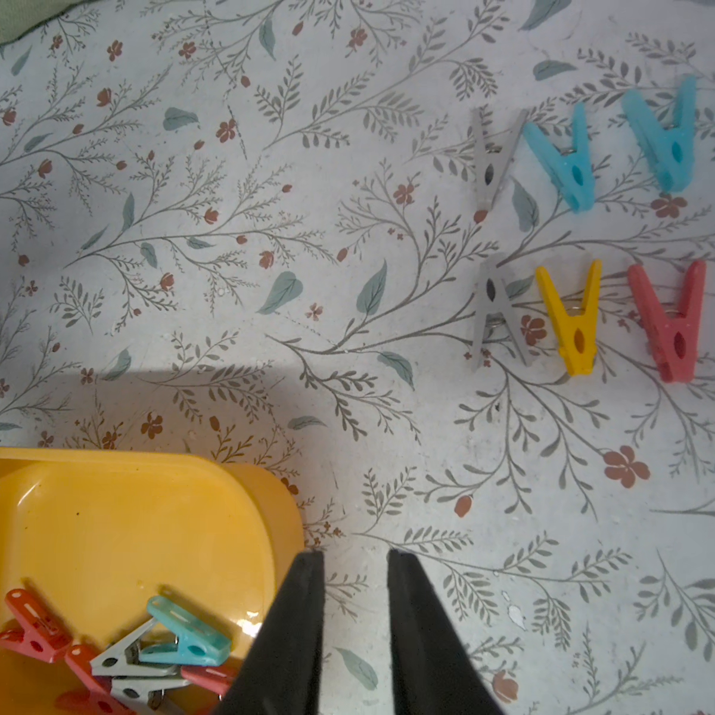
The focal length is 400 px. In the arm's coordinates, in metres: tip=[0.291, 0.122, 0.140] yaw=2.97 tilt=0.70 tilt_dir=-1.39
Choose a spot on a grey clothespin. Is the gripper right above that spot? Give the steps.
Grey clothespin: pixel (492, 165)
Going straight down, the gripper lands at: (423, 497)
Offset right in the image ≈ 0.044 m
Offset up in the image ≈ 0.169 m
Image right, in the arm's axes = (cos(yaw), sin(yaw)) = (cos(2.97), sin(2.97)) = (-0.985, 0.171)
Image up, in the arm's axes = (-sin(yaw), cos(yaw)) = (-0.171, -0.985)
Move = offset right * image right + offset up * image up = 0.044 * (-0.985, 0.171) + 0.169 * (-0.171, -0.985) = (-0.072, -0.159) m
Target = tip + move = (0.291, 0.122) + (-0.072, -0.159) = (0.219, -0.037) m
Distance to move = sqrt((-0.072)^2 + (-0.159)^2) = 0.175 m
Lined up (within 0.02 m)? 0.175 >= 0.02, so no
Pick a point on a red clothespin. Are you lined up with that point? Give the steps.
Red clothespin: pixel (43, 639)
Going straight down, the gripper lands at: (423, 497)
Offset right in the image ≈ -0.237 m
Offset up in the image ≈ -0.089 m
Image right, in the arm's axes = (cos(yaw), sin(yaw)) = (cos(2.97), sin(2.97)) = (-0.985, 0.171)
Image up, in the arm's axes = (-sin(yaw), cos(yaw)) = (-0.171, -0.985)
Move = offset right * image right + offset up * image up = -0.237 * (-0.985, 0.171) + (-0.089) * (-0.171, -0.985) = (0.249, 0.047) m
Target = tip + move = (0.291, 0.122) + (0.249, 0.047) = (0.540, 0.169) m
Distance to move = sqrt(0.249^2 + 0.047^2) = 0.253 m
Lined up (within 0.02 m)? 0.253 >= 0.02, so no
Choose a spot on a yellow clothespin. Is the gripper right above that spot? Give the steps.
Yellow clothespin: pixel (575, 329)
Going straight down, the gripper lands at: (423, 497)
Offset right in the image ≈ 0.079 m
Offset up in the image ≈ 0.081 m
Image right, in the arm's axes = (cos(yaw), sin(yaw)) = (cos(2.97), sin(2.97)) = (-0.985, 0.171)
Image up, in the arm's axes = (-sin(yaw), cos(yaw)) = (-0.171, -0.985)
Move = offset right * image right + offset up * image up = 0.079 * (-0.985, 0.171) + 0.081 * (-0.171, -0.985) = (-0.092, -0.066) m
Target = tip + move = (0.291, 0.122) + (-0.092, -0.066) = (0.199, 0.056) m
Distance to move = sqrt((-0.092)^2 + (-0.066)^2) = 0.113 m
Lined up (within 0.02 m)? 0.113 >= 0.02, so no
